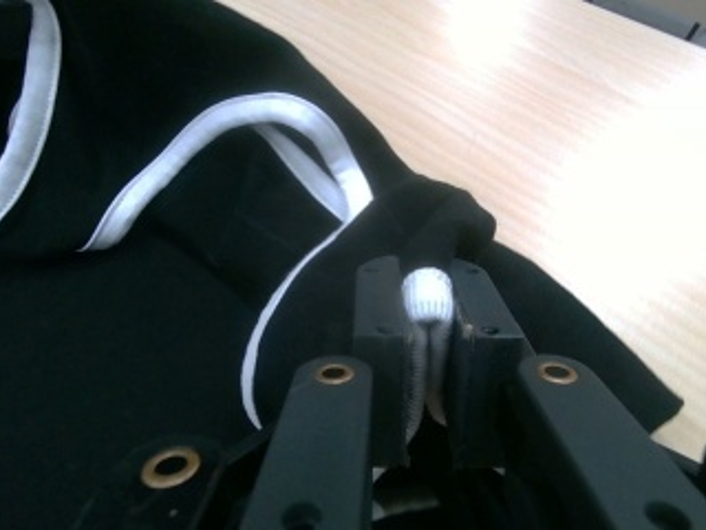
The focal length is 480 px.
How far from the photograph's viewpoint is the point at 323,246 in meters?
0.152

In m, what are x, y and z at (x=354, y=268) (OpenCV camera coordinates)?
(0.001, 0.001, 0.146)

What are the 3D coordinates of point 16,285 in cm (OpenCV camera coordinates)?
(-13.3, 0.8, 19.3)

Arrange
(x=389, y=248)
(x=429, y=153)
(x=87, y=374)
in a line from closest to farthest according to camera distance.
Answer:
(x=389, y=248) → (x=87, y=374) → (x=429, y=153)

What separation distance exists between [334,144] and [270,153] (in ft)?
0.096

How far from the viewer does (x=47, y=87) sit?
18.4 cm

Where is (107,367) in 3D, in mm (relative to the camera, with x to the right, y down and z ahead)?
(-88, 37, 174)

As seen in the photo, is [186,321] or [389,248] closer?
[389,248]

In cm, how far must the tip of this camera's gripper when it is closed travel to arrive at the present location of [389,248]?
3.6

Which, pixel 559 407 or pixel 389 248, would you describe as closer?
pixel 559 407

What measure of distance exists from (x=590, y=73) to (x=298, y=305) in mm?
268

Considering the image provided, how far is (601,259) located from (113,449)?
0.205 meters

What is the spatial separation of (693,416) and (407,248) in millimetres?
126

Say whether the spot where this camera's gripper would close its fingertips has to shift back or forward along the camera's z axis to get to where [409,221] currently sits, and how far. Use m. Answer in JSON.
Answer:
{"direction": "forward", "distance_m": 0.037}

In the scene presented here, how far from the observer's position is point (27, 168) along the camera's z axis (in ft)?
0.629

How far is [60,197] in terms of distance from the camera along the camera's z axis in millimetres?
200

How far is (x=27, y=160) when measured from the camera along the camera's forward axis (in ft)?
0.624

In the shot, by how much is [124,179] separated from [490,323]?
0.177 metres

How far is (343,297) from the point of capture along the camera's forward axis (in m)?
0.143

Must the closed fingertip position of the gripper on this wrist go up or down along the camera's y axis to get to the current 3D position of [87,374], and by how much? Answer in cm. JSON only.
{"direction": "down", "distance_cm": 3.0}

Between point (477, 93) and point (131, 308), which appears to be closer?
point (131, 308)

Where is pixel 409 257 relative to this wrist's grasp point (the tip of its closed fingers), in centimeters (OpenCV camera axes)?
(0.2, -1.1, 1.3)

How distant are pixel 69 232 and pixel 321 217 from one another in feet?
0.342

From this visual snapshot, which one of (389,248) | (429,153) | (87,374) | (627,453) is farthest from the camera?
(429,153)

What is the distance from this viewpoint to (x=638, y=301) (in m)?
0.196

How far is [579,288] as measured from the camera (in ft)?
0.651

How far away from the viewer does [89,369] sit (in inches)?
6.87
